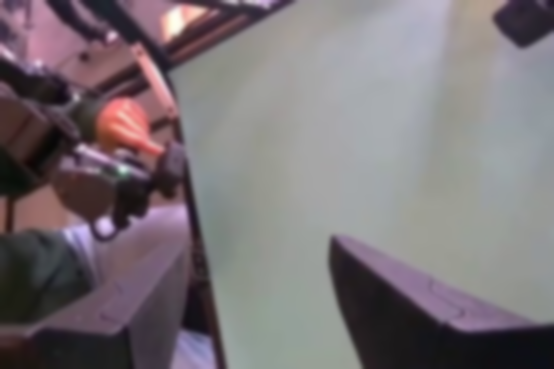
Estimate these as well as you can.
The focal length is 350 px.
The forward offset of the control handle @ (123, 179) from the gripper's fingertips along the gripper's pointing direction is 29 cm.
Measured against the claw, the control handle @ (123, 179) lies left.
